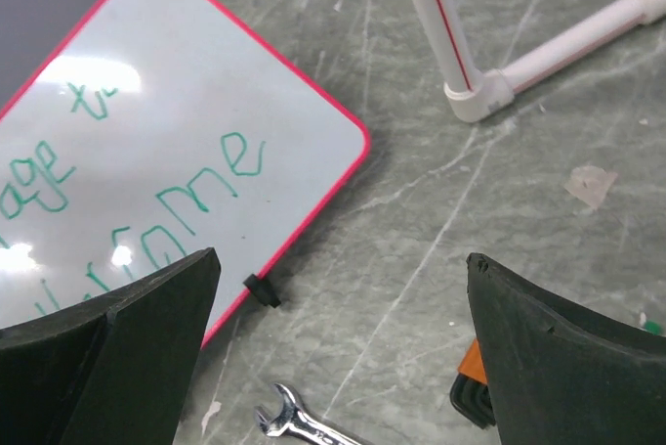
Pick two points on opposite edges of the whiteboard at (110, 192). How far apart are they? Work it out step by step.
Real size ≈ 30.0 cm
Edges: (7, 104), (239, 303)
Size in pixels = √((239 - 7)² + (303 - 104)²) = 306 px
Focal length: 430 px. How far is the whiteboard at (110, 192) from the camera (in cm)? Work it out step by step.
Depth = focal length · real size / size in pixels = 430 · 30.0 / 306 = 42.2 cm
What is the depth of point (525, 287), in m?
0.111
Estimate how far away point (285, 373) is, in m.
0.381
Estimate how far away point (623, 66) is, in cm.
35.5
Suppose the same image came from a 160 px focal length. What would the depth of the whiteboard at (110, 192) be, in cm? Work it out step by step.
Depth = focal length · real size / size in pixels = 160 · 30.0 / 306 = 15.7 cm
